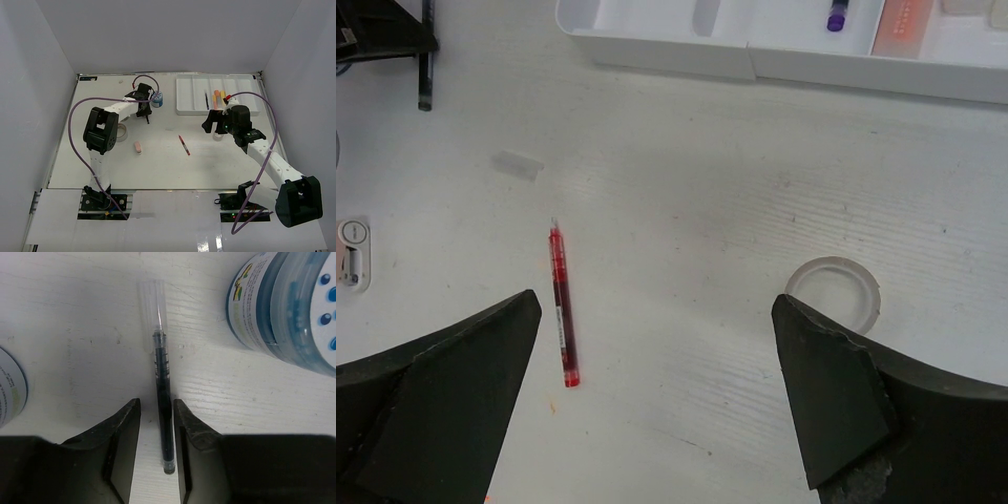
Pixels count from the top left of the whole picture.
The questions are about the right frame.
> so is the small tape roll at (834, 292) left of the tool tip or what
no
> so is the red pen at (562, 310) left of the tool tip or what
yes
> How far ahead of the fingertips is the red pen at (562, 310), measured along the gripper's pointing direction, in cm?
7.7 cm
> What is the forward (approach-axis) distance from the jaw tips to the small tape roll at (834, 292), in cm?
5.7 cm
